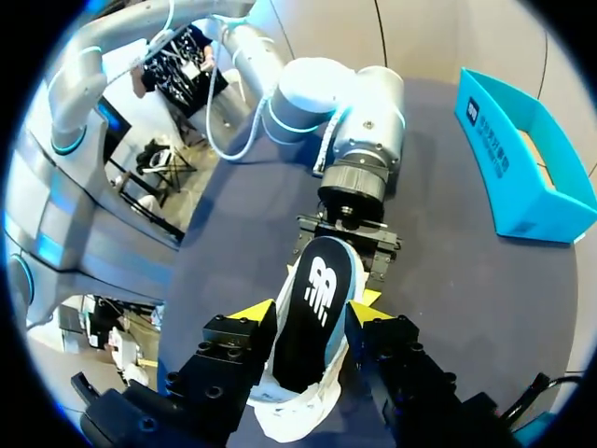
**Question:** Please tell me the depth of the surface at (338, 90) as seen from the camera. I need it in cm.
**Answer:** 22 cm

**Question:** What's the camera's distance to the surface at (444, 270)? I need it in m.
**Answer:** 0.23 m

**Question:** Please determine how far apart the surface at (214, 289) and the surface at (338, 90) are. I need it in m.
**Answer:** 0.39 m

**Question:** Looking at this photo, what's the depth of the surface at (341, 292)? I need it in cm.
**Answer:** 15 cm

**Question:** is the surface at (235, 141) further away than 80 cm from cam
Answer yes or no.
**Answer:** no

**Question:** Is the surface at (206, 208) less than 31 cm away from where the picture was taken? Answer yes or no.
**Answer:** no

